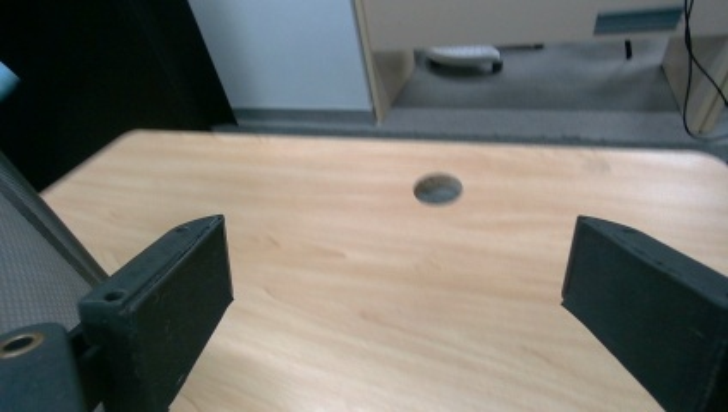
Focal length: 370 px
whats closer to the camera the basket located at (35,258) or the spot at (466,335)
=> the basket located at (35,258)
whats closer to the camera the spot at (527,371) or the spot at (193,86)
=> the spot at (527,371)
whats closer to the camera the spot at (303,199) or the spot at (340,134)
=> the spot at (303,199)
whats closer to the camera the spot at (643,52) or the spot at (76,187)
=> the spot at (76,187)
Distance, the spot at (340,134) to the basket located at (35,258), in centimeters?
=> 151.8 centimeters
